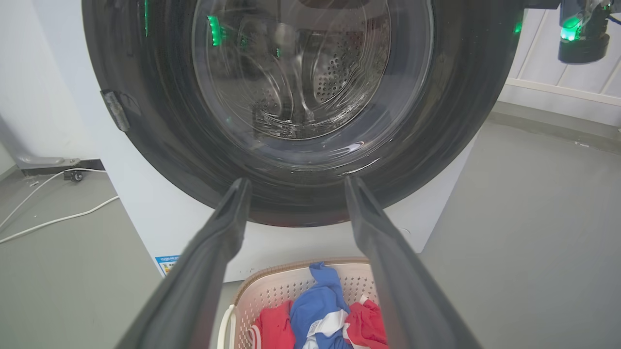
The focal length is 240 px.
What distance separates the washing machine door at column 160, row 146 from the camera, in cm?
I'd say 29.8 cm.
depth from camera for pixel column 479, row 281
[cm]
About 58.2 cm from the camera.
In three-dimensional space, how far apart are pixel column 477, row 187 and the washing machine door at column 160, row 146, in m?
About 1.035 m.
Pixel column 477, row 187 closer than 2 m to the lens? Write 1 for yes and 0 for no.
1
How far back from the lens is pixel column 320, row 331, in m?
About 0.371 m from the camera.
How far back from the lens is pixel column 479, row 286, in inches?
Roughly 22.5 in.
